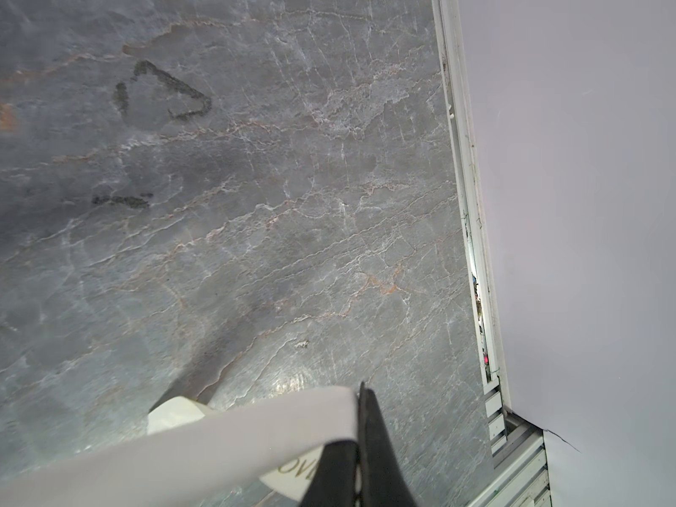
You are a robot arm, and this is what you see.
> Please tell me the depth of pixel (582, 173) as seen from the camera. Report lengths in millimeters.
248 millimeters
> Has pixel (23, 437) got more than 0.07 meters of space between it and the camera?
yes
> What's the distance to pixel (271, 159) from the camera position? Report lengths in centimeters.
20.5 centimeters
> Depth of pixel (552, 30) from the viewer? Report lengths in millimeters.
233 millimeters
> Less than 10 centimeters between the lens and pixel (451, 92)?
no
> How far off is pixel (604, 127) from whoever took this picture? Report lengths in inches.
8.7 inches
